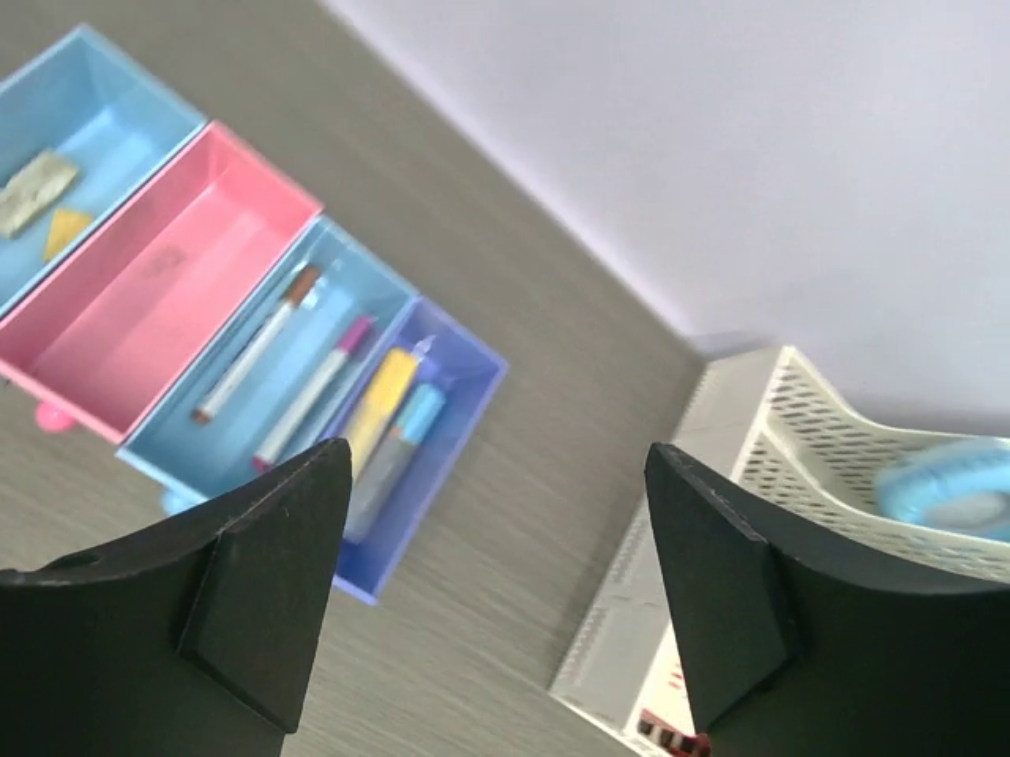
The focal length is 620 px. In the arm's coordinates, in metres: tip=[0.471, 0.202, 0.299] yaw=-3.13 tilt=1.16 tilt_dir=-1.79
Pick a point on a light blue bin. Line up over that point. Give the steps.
Light blue bin: pixel (201, 461)
Where the gripper would land: (294, 491)
Offset right in the image ~ -0.057 m
Offset up in the image ~ 0.016 m
Image right, in the arm's axes = (cos(yaw), sin(yaw)) = (cos(-3.13), sin(-3.13)) = (-1.000, -0.012)
Image up, in the arm's axes = (-sin(yaw), cos(yaw)) = (0.012, -1.000)
Move = offset right * image right + offset up * image up = -0.057 * (-1.000, -0.012) + 0.016 * (0.012, -1.000) = (0.057, -0.015) m
Target = tip + move = (0.471, 0.202) + (0.057, -0.015) = (0.528, 0.187) m
Distance to move = sqrt(0.057**2 + (-0.015)**2) = 0.059 m
Lined up before moving (within 0.02 m)? 0.059 >= 0.02, so no
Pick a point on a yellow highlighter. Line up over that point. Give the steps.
Yellow highlighter: pixel (384, 395)
Where the gripper would land: (294, 491)
Offset right in the image ~ 0.048 m
Offset up in the image ~ 0.063 m
Image right, in the arm's axes = (cos(yaw), sin(yaw)) = (cos(-3.13), sin(-3.13)) = (-1.000, -0.012)
Image up, in the arm's axes = (-sin(yaw), cos(yaw)) = (0.012, -1.000)
Move = offset right * image right + offset up * image up = 0.048 * (-1.000, -0.012) + 0.063 * (0.012, -1.000) = (-0.047, -0.064) m
Target = tip + move = (0.471, 0.202) + (-0.047, -0.064) = (0.424, 0.138) m
Distance to move = sqrt((-0.047)**2 + (-0.064)**2) = 0.079 m
Lined up before moving (within 0.02 m)? 0.079 >= 0.02, so no
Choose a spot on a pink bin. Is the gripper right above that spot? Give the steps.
Pink bin: pixel (106, 335)
Where the gripper would land: (294, 491)
Offset right in the image ~ -0.115 m
Offset up in the image ~ 0.086 m
Image right, in the arm's axes = (cos(yaw), sin(yaw)) = (cos(-3.13), sin(-3.13)) = (-1.000, -0.012)
Image up, in the arm's axes = (-sin(yaw), cos(yaw)) = (0.012, -1.000)
Move = offset right * image right + offset up * image up = -0.115 * (-1.000, -0.012) + 0.086 * (0.012, -1.000) = (0.116, -0.085) m
Target = tip + move = (0.471, 0.202) + (0.116, -0.085) = (0.587, 0.117) m
Distance to move = sqrt(0.116**2 + (-0.085)**2) = 0.144 m
Lined up (within 0.02 m)? 0.144 >= 0.02, so no
